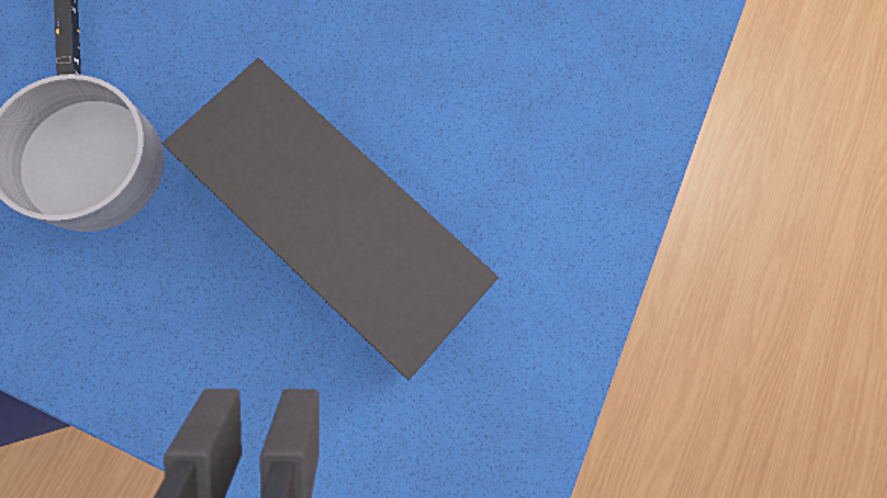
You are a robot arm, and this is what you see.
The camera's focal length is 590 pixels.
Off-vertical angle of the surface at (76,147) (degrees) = 90
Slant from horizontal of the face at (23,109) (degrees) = 90
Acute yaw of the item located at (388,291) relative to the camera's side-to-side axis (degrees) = 42
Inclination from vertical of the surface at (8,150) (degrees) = 1
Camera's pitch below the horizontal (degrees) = 78
